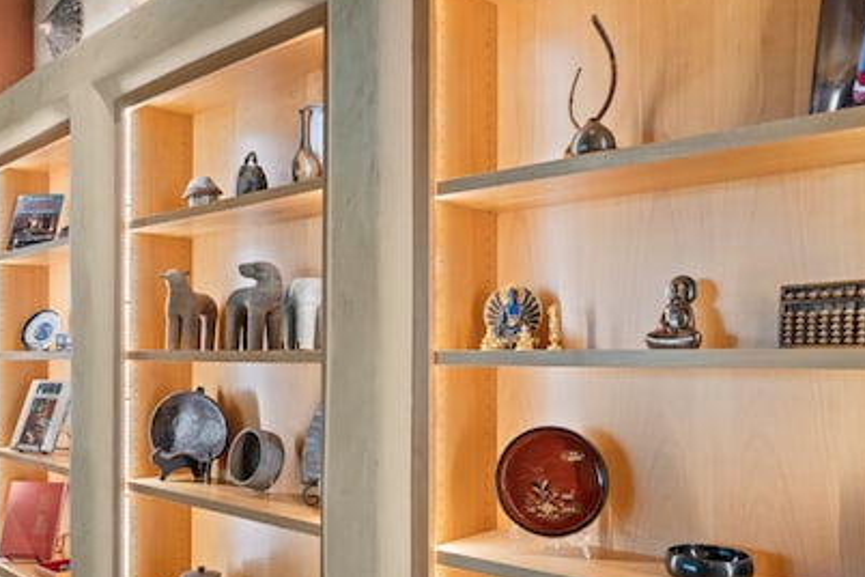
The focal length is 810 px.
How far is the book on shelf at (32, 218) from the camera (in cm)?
355.1
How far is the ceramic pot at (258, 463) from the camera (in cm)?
260.2
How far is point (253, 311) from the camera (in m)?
2.49
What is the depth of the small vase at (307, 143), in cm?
236.5
